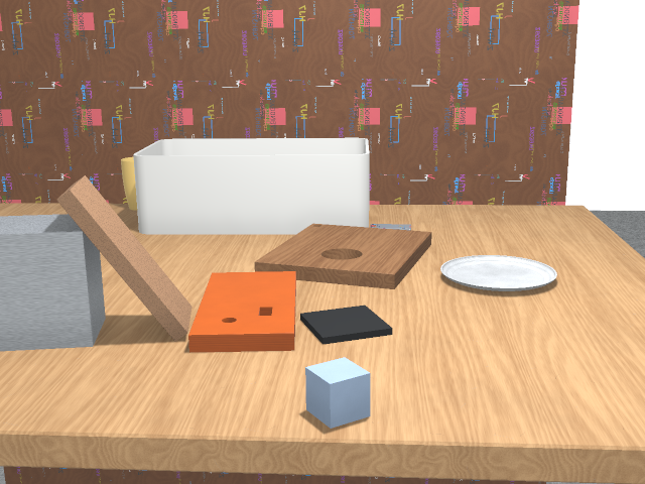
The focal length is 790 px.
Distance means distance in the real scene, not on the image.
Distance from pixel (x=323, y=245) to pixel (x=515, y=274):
24.4cm
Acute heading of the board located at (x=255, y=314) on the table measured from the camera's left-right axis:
89°
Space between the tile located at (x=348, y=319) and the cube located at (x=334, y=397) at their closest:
11.5cm
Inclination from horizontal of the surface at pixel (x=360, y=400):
90°
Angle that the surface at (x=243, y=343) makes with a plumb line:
0°
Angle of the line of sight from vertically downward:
75°
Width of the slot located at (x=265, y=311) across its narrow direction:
1.3cm
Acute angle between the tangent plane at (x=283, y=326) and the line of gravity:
90°
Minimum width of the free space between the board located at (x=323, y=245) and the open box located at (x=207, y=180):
0.8cm
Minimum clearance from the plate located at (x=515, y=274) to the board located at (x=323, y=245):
3.9cm
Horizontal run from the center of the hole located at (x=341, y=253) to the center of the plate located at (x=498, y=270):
18.9cm
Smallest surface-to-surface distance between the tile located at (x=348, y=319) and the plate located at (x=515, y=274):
12.7cm
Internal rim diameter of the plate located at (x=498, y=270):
13.0cm
